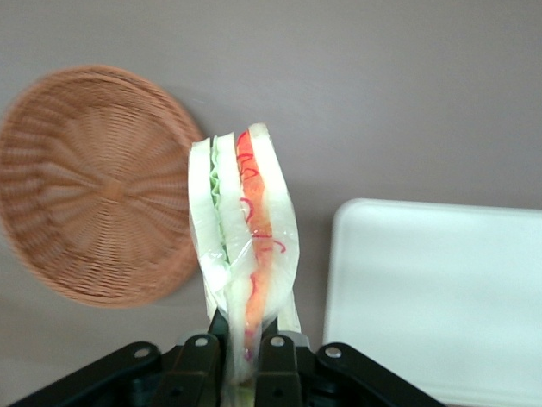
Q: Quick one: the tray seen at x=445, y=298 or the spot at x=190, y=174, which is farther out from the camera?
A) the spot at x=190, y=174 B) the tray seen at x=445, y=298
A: B
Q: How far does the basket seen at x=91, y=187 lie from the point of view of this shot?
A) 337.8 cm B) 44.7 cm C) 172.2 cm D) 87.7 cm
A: B
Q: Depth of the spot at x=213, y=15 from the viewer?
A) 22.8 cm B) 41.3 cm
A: B
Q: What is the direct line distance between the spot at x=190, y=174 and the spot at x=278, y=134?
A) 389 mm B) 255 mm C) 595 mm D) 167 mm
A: B
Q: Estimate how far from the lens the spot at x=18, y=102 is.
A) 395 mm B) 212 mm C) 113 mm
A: A
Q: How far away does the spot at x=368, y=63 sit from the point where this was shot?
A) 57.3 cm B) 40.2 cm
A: B
